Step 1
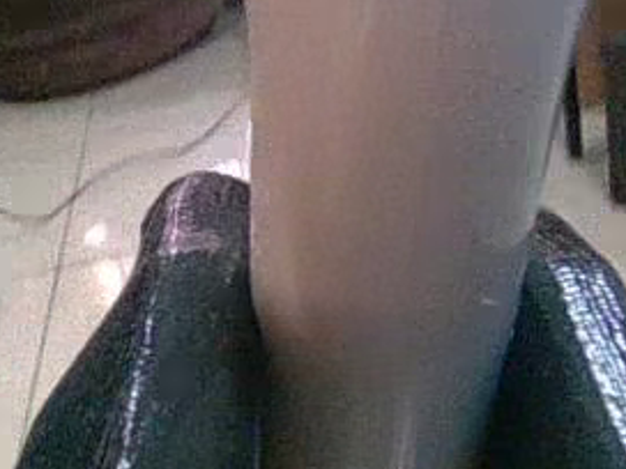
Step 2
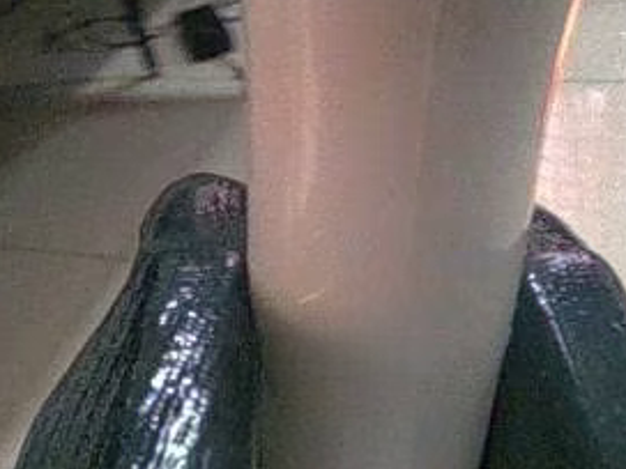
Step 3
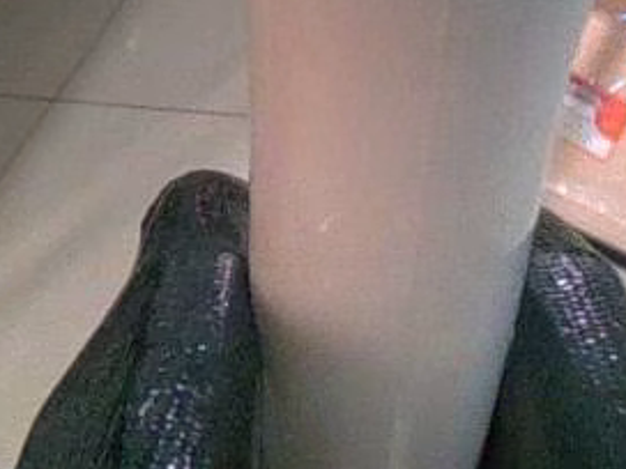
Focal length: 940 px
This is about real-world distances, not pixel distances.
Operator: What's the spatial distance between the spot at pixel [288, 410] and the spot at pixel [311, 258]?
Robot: 0.015 meters
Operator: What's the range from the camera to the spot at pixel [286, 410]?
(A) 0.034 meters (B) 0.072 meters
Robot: B
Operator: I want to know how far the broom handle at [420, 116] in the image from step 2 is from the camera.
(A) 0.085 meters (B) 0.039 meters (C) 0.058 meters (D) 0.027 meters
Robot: C
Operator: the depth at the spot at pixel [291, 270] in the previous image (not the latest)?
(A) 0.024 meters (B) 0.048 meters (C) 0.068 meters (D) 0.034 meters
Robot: C
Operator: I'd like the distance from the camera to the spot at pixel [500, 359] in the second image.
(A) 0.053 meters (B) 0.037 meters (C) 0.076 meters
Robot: C
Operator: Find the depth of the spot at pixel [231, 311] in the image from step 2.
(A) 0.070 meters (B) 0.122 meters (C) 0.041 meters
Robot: A
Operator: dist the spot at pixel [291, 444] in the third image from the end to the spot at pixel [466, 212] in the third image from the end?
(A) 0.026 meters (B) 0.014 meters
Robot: A
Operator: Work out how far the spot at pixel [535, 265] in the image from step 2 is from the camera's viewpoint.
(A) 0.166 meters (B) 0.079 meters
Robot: B
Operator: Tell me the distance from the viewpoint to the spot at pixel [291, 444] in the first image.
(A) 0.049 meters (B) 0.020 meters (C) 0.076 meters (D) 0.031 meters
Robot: C
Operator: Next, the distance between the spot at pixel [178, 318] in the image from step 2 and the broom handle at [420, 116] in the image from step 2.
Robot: 0.023 meters
